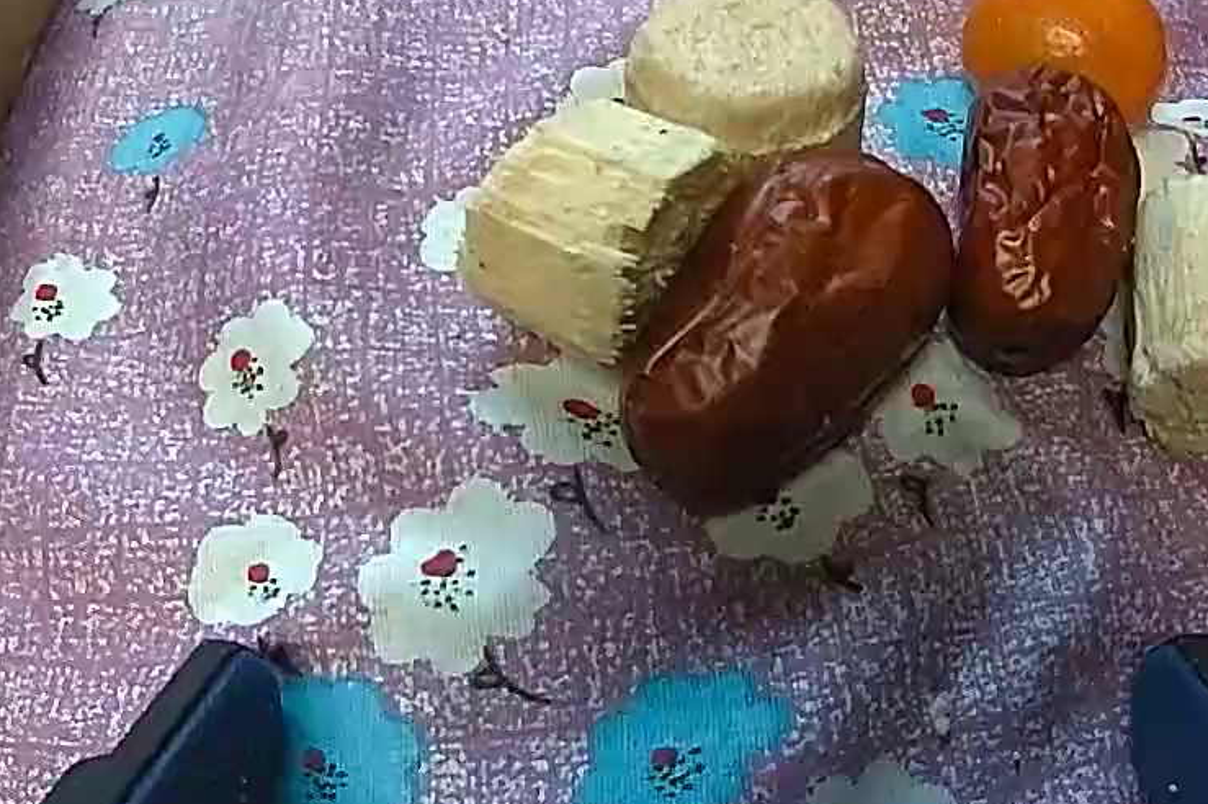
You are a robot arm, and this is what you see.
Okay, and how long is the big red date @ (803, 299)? ~1.8 inches
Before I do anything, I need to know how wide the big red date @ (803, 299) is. ~1.1 inches
